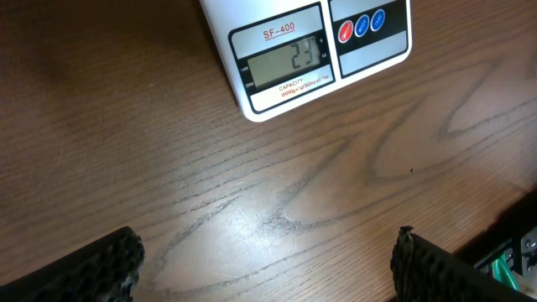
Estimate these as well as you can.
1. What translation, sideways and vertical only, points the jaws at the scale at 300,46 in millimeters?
Right: 21 mm / up: 55 mm.
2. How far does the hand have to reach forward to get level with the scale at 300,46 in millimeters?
About 126 mm.
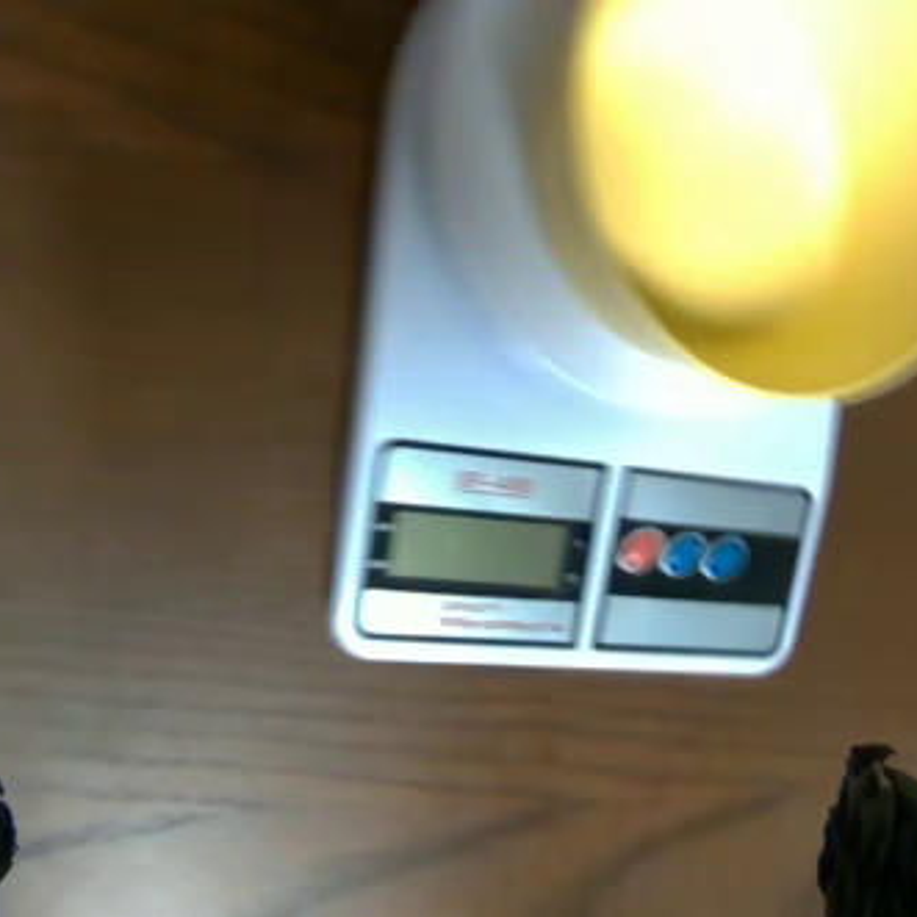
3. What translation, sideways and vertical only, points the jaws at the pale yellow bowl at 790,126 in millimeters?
Right: 100 mm / up: 56 mm.
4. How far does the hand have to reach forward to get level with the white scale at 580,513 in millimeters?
About 161 mm.
